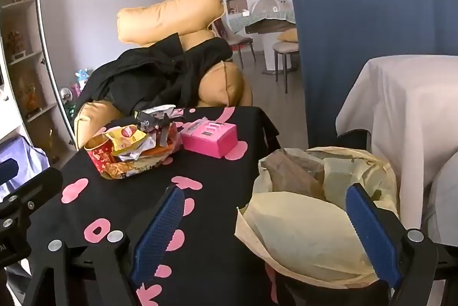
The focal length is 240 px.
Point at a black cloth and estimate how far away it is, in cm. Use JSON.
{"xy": [157, 74], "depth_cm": 86.4}
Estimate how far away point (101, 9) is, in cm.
206.9
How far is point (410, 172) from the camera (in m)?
0.268
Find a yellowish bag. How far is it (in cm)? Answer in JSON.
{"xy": [305, 236], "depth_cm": 25.4}
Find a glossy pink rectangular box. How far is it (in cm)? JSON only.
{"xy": [210, 138], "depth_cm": 46.7}
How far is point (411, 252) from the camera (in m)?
0.061
